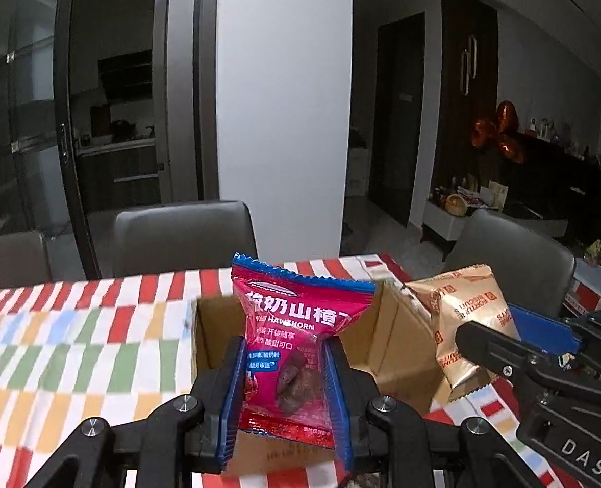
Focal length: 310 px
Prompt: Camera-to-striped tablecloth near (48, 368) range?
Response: around 35.8 cm

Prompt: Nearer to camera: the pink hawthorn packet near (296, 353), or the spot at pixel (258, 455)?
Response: the pink hawthorn packet near (296, 353)

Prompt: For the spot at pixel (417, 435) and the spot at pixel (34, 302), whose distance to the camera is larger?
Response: the spot at pixel (34, 302)

